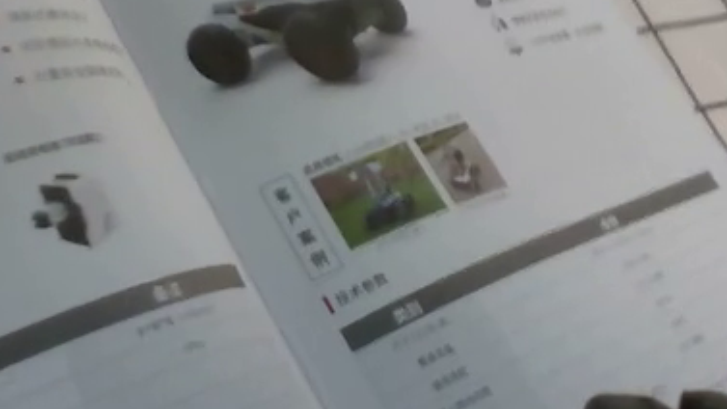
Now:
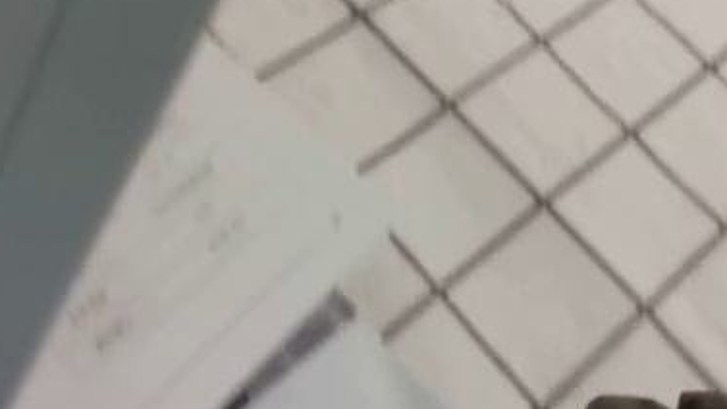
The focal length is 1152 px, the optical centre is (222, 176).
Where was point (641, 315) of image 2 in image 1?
out of view
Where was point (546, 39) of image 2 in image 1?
out of view
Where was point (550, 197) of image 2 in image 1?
out of view
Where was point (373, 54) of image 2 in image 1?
out of view
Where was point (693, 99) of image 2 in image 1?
out of view
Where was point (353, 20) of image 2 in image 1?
out of view
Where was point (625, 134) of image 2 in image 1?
out of view
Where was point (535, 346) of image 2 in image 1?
out of view
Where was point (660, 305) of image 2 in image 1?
out of view
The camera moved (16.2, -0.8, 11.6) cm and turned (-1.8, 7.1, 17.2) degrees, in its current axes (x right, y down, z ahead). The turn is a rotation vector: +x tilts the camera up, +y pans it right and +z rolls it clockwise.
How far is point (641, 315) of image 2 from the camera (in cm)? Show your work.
Same point in image 1: out of view, so can't triangulate
Depth by eye ≈ 34.9 cm
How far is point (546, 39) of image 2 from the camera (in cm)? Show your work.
Same point in image 1: out of view, so can't triangulate
Depth by eye ≈ 40.0 cm
